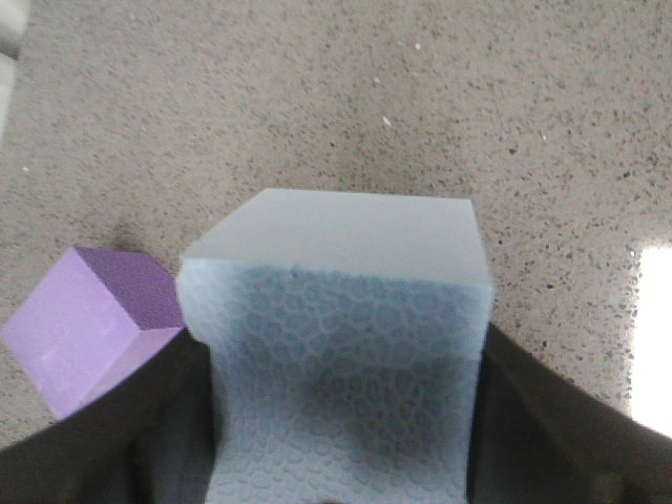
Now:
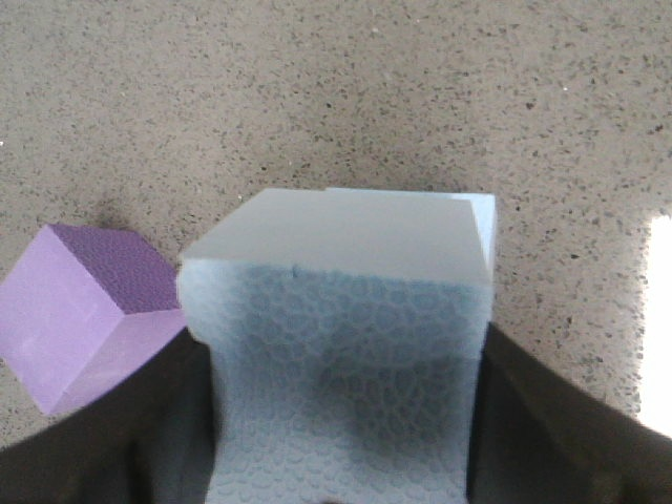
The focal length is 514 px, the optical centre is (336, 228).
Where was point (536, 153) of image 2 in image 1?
[517, 193]
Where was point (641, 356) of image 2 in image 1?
[608, 378]
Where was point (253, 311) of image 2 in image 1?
moved
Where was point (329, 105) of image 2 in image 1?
[332, 144]
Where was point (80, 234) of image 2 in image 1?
[100, 255]
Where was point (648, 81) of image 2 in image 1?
[617, 133]
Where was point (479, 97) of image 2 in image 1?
[467, 142]
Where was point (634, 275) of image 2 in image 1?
[603, 304]
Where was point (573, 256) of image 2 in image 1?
[549, 286]
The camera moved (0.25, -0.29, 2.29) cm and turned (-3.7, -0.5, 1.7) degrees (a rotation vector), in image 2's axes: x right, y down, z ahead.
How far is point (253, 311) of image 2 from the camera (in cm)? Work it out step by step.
Same point in image 1: it moved, so can't triangulate
Depth ≈ 9.3 cm
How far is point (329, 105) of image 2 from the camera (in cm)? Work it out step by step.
Same point in image 1: (332, 144)
Lens distortion: small
Without the rotation = (332, 144) rotated by (3.7, 0.5, -1.7) degrees = (333, 110)
Disparity in y = 110 − 105 = 5 px, too small to triangulate
Depth ≈ 25.7 cm
